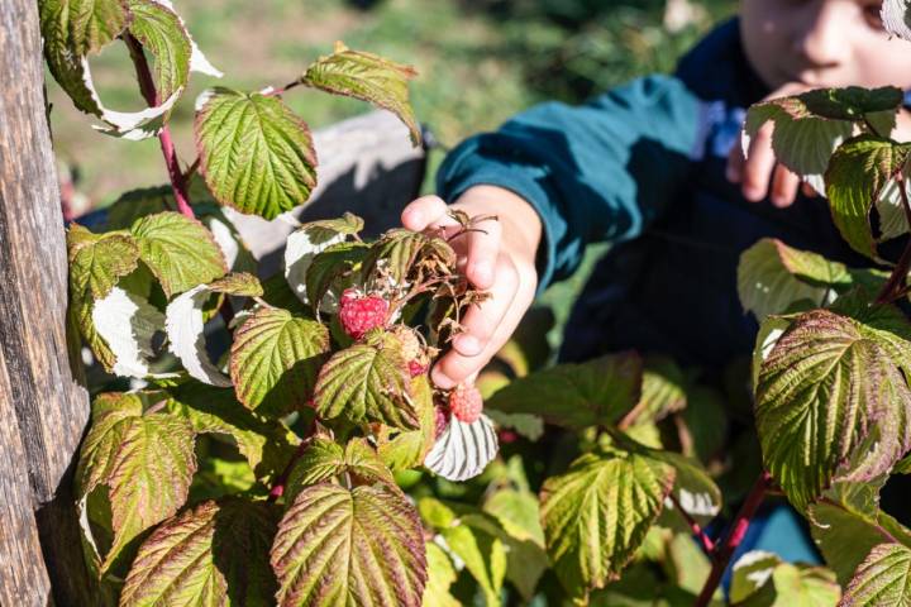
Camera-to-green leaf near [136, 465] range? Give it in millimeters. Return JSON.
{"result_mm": 809}
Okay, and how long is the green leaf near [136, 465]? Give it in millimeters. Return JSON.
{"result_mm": 90}
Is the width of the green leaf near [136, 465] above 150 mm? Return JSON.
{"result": false}
